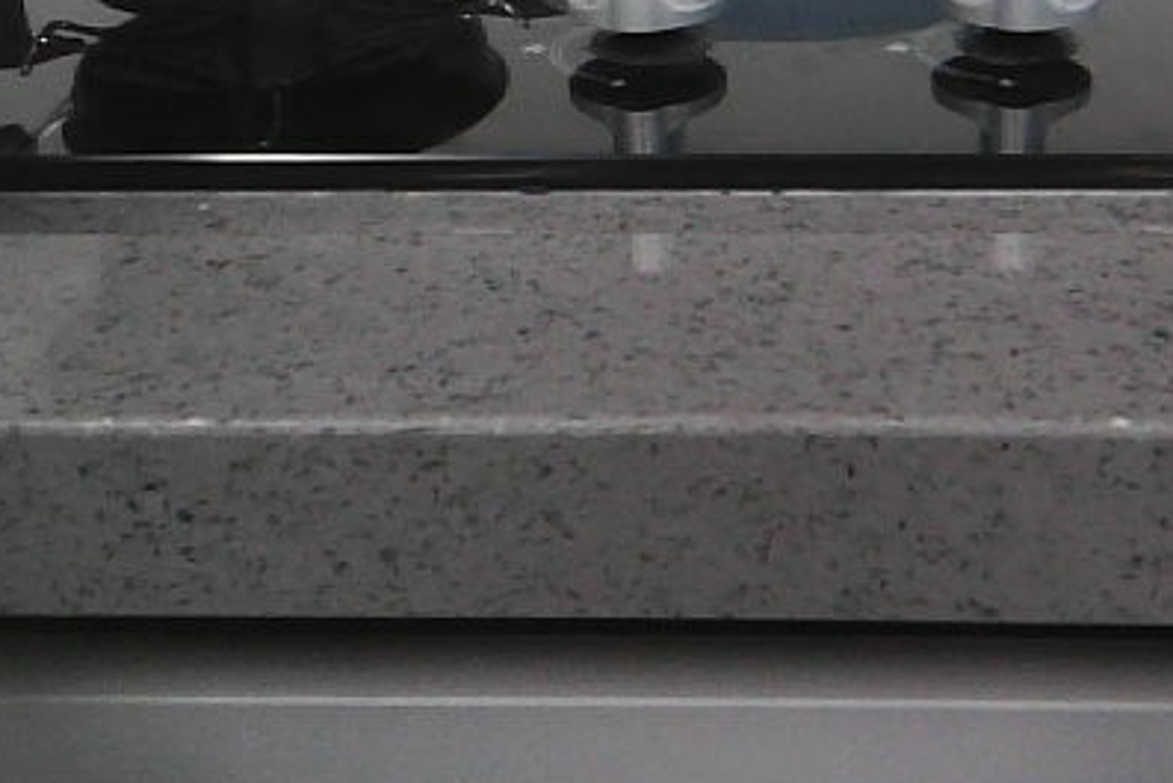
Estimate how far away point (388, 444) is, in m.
0.24
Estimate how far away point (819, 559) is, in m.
0.24
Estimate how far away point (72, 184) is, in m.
0.32
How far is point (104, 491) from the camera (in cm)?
24.1
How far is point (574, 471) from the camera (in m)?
0.24
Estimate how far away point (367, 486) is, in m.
0.24
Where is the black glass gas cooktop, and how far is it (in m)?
(524, 42), 0.843 m
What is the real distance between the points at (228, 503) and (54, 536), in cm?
3.1
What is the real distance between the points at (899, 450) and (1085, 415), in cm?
3.1
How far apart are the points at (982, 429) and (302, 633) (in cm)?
14.7
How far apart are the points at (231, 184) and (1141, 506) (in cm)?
20.1
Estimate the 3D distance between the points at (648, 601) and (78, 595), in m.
0.10
